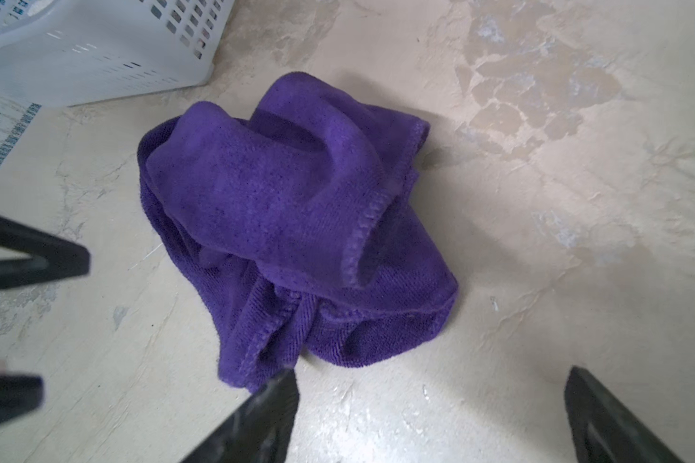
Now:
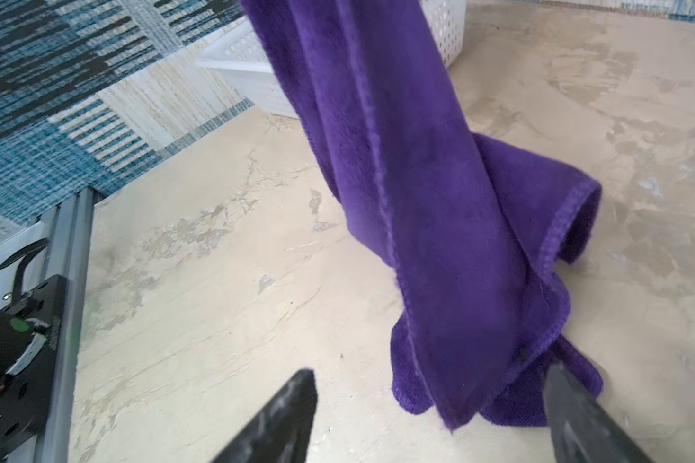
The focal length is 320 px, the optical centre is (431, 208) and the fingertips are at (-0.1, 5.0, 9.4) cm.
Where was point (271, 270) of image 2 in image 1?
[121, 298]
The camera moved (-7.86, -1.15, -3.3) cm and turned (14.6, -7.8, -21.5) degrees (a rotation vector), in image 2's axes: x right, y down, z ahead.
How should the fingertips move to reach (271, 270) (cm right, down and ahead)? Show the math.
Same point in image 1: (121, 298)
Lens distortion: small
Without the rotation = (121, 298) rotated by (-14.6, 7.8, 21.5) degrees = (157, 265)
Parallax in x = 157 - 271 = -114 px
Pixels from centre = 157 - 431 = -274 px
Depth = (focal length · move right - pixels from centre · move ahead) / parallax = (320 · (-7.86) - (-274) · (-3.3)) / (-114) = (-2515.2 - 904.2) / (-114) = -3419.4 / (-114) = 30.0 cm
Right of the camera ≈ -15.0 cm
Down from the camera ≈ 5.4 cm
Offset = (right, down, depth) - fingertips = (-15.0, 5.4, 30.0) - (-0.1, 5.0, 9.4) = (-14.9, 0.4, 20.6) cm
Would the fingertips close on that exact spot? no
